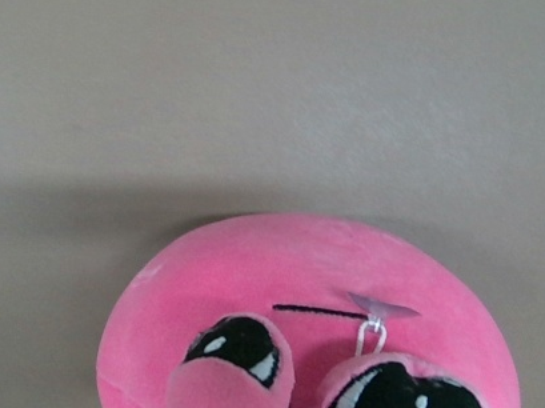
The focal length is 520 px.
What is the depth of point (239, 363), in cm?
13.9
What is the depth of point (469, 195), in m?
0.292
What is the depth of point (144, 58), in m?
0.284
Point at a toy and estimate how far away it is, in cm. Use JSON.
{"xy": [256, 332], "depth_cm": 15.2}
